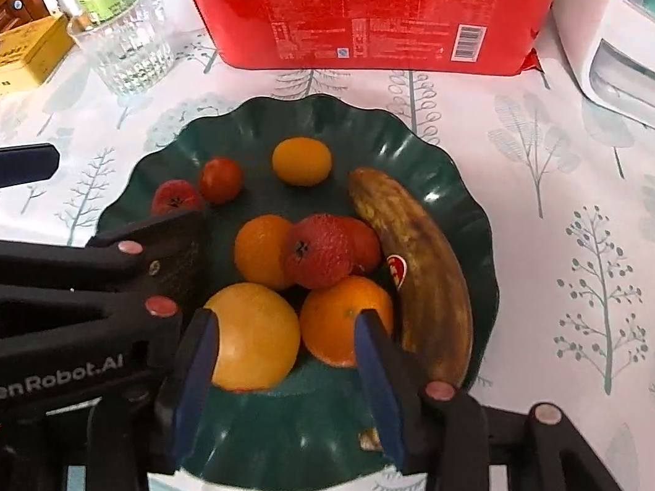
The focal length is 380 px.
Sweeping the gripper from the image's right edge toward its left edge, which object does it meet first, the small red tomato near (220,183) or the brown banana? the brown banana
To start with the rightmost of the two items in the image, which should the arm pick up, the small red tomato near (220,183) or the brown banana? the brown banana
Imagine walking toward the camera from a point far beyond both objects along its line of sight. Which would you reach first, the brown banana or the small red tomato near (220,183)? the small red tomato
